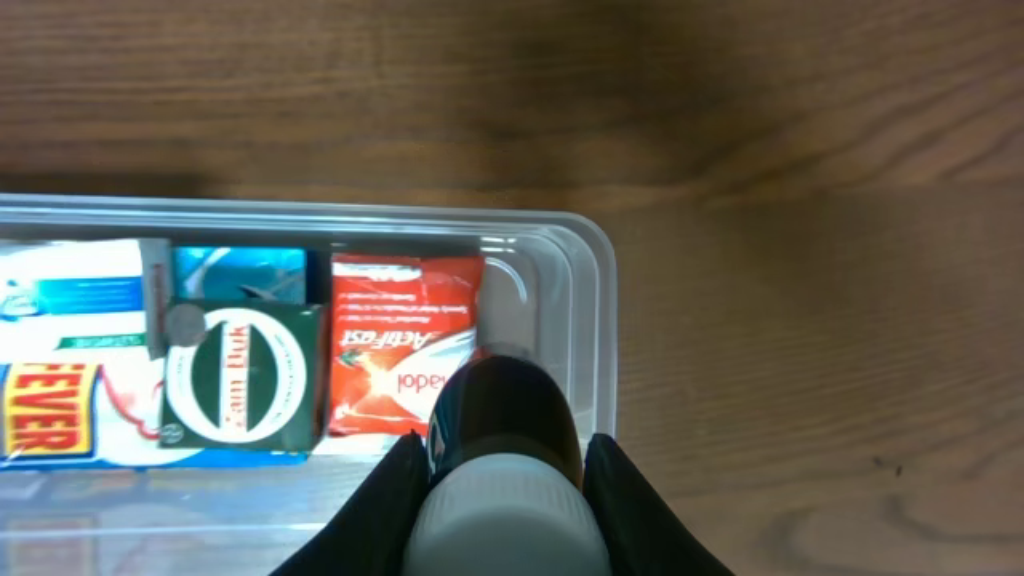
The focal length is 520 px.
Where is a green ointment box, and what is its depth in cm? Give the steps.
Position in the image: (244, 381)
Opposite edges: (167, 373), (320, 379)
Apparent size = sqrt((320 - 167)**2 + (379 - 373)**2) = 153 px
Actual size ~ 6.1 cm
Distance = focal length * actual size / apparent size = 520 * 6.1 / 153 = 20.7 cm
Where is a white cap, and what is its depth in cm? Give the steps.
Position in the image: (506, 525)
Opposite edges: (420, 515), (592, 515)
Apparent size = 592 - 420 = 172 px
Actual size ~ 2.4 cm
Distance = focal length * actual size / apparent size = 520 * 2.4 / 172 = 7.3 cm
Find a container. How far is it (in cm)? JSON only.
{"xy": [157, 520], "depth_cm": 26.4}
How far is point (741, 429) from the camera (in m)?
0.297
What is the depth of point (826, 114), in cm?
29.6
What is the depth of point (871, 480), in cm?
30.6
